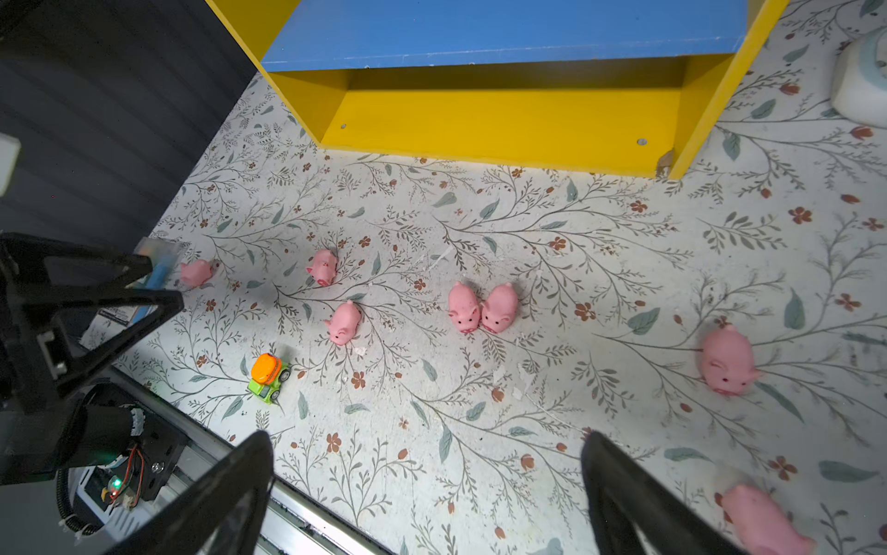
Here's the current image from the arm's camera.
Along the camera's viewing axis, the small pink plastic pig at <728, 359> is 9 in out.
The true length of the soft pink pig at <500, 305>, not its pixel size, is 2 in.
